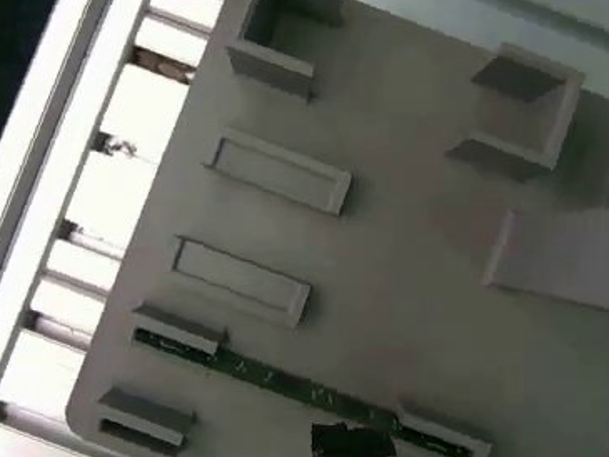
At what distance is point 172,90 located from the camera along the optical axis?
0.277m

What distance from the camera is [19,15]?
1094 mm

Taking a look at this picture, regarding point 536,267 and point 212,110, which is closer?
point 536,267

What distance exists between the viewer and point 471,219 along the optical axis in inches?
10.72

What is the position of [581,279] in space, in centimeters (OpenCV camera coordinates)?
(7.6, 1.4, 18.0)

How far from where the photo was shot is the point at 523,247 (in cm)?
24.7

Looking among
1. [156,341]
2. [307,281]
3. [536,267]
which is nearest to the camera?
[536,267]

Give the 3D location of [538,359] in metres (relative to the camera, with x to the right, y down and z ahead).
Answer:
(0.097, 0.054, 0.275)

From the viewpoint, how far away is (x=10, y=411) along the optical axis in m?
0.279

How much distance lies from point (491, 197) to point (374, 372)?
0.284 feet

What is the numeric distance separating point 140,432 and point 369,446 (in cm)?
13.0

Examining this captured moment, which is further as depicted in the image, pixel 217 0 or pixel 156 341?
pixel 217 0

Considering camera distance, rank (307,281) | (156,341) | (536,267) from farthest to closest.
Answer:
(307,281) > (156,341) > (536,267)

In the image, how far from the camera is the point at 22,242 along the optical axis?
27.6cm

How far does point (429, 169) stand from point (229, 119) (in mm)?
85

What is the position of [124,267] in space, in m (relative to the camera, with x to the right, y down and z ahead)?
(-0.073, 0.016, 0.269)

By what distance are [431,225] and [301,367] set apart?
7.8 centimetres

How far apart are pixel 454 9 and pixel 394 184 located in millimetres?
81

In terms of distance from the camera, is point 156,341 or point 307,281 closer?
point 156,341

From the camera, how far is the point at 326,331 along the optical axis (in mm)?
271

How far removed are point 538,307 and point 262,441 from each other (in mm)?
125

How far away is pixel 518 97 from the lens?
10.63 inches

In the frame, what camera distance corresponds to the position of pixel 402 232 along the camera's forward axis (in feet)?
0.891
